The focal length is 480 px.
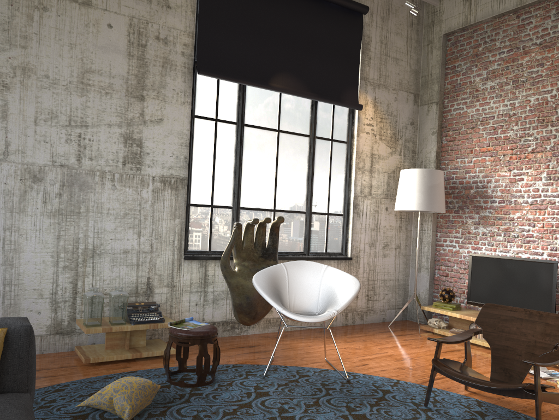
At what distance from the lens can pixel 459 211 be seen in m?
6.99

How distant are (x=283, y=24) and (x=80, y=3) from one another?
2438mm

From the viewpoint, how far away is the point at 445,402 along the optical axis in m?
4.02

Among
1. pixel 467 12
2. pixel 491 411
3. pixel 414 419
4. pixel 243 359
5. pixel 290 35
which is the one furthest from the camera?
pixel 467 12

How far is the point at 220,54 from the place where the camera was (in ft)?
18.7

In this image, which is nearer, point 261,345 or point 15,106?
point 15,106

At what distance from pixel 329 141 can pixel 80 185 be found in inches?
133

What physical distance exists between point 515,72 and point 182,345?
5.44 m

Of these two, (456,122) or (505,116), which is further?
(456,122)

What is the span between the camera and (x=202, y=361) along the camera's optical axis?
4.04 m

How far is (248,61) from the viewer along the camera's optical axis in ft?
19.3

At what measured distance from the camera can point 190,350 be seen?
5176 mm

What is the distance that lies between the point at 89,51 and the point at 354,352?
4271 mm

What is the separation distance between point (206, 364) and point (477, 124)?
5056 millimetres

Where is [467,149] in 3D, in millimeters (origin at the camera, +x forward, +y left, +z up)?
(6917, -2688, 1086)

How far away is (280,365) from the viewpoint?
15.9 ft

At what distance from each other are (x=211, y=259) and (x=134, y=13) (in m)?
2.81

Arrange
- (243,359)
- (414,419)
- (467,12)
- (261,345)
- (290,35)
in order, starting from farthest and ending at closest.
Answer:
(467,12)
(290,35)
(261,345)
(243,359)
(414,419)

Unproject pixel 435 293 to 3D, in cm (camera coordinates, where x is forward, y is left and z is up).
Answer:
(729, -236, -103)

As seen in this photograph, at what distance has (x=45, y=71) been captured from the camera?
471 cm

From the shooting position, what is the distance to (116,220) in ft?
16.8

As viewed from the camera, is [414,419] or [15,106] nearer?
[414,419]

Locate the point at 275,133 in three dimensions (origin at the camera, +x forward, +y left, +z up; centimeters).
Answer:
(629, 5, 119)
